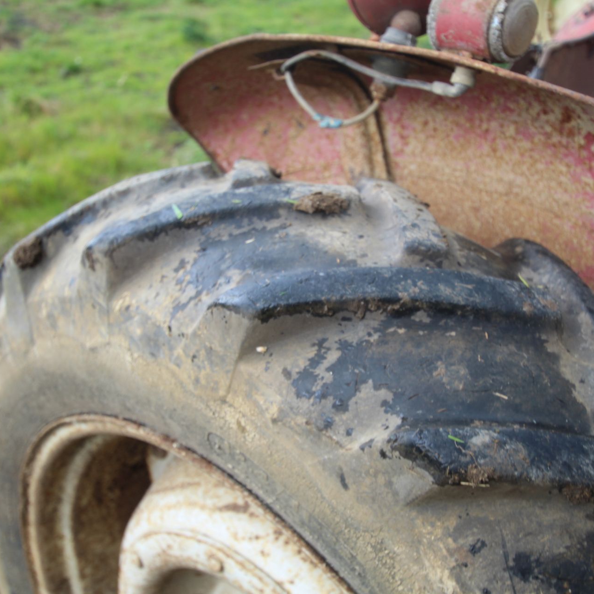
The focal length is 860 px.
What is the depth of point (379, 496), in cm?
63.5
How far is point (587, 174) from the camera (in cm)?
83.0
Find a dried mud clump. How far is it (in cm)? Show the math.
Pixel: (321, 204)
Edges: (293, 205), (348, 204)
Apparent span = sqrt((348 - 293)^2 + (205 - 204)^2) = 55 px
Physical span ≈ 5.0 cm
Distance from the camera = focal length * physical span / apparent span = 860 * 5.0 / 55 = 78.2 cm
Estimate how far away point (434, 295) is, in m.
0.688
